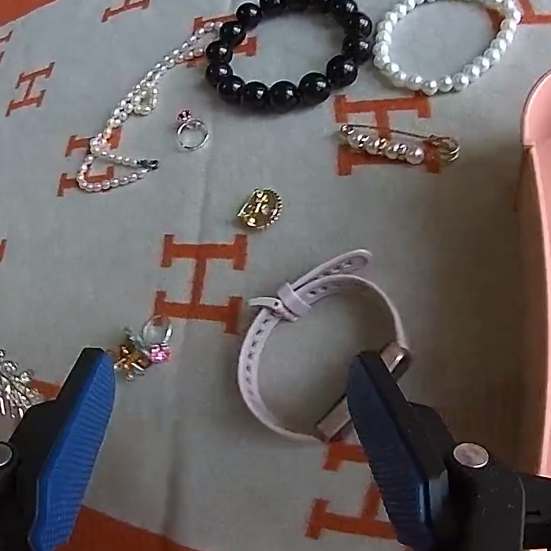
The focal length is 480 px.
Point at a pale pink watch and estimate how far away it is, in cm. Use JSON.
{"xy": [309, 338], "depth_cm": 19.0}
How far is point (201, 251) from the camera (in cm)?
22.6
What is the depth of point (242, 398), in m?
0.194
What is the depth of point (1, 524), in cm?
6.0
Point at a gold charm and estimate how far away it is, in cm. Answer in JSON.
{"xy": [257, 208], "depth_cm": 21.7}
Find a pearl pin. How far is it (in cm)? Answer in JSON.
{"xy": [401, 149], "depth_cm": 19.6}
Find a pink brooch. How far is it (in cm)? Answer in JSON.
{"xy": [146, 351], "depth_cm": 21.5}
